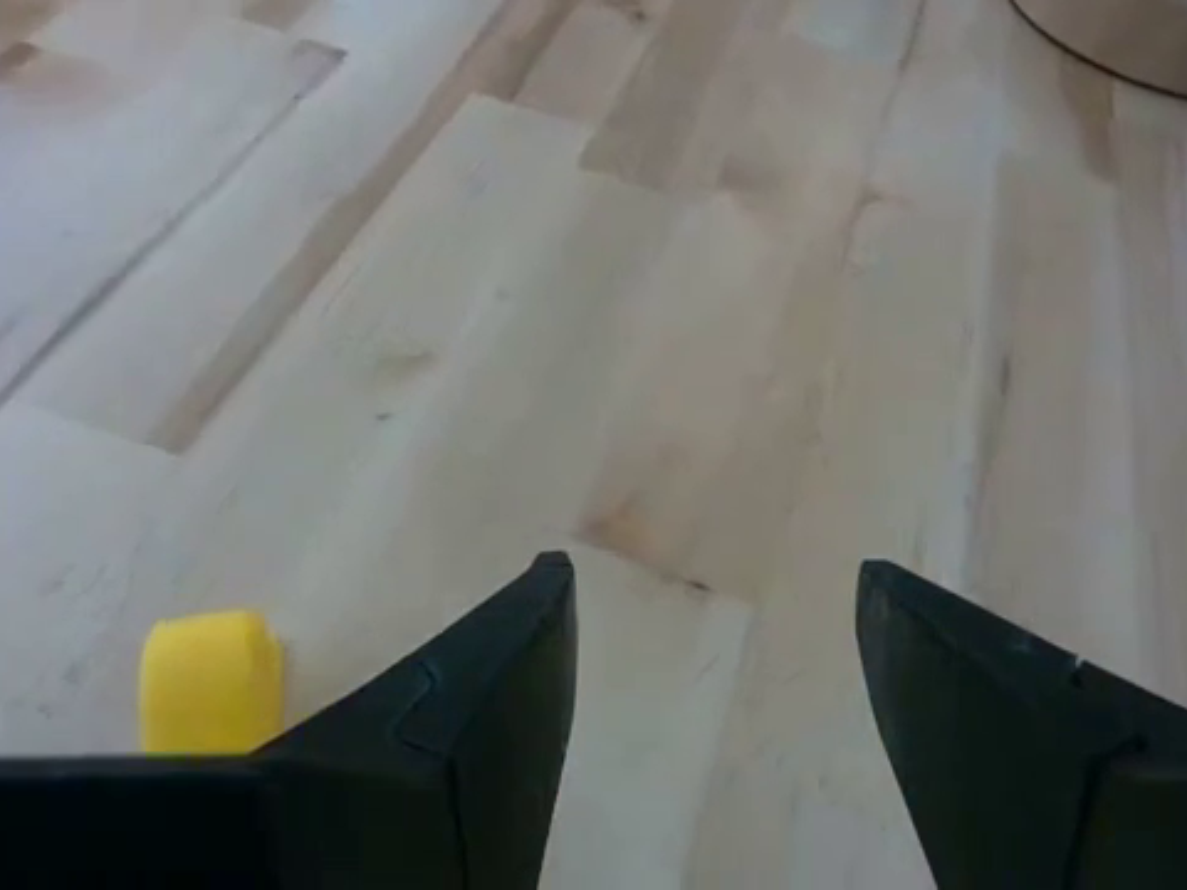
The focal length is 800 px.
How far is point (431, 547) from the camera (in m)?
0.167
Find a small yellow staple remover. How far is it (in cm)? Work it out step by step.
Position in the image: (213, 681)
Opposite edges: (139, 682), (283, 682)
Apparent span = 283 - 139 = 144 px
True span ≈ 2.4 cm
Depth = focal length × true span / apparent span = 800 × 2.4 / 144 = 13.3 cm
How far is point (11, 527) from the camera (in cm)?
15.7
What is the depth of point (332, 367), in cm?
18.7
